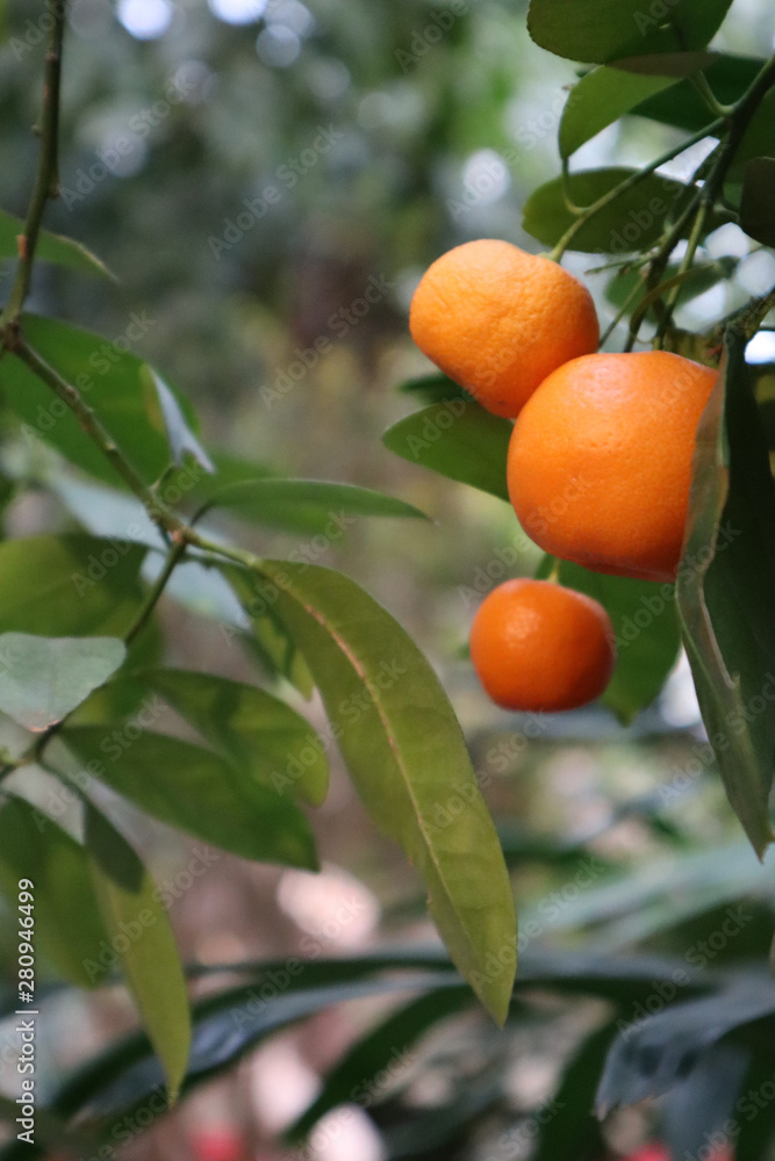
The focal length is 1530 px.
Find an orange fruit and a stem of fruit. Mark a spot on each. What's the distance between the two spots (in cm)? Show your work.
Orange fruit: at (610, 460), depth ~ 31.2 cm
Stem of fruit: at (628, 187), depth ~ 33.9 cm
Offset across the image ~ 6.3 cm
Depth offset = 33.9 - 31.2 = 2.7 cm
Straight-line distance = sqrt(offset across the image**2 + depth offset**2) = sqrt(6.3**2 + 2.7**2) = 6.9 cm
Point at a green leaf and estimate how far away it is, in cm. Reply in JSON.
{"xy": [407, 763], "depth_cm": 34.2}
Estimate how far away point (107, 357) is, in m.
0.429
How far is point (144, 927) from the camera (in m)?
0.391
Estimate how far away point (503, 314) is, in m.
0.331
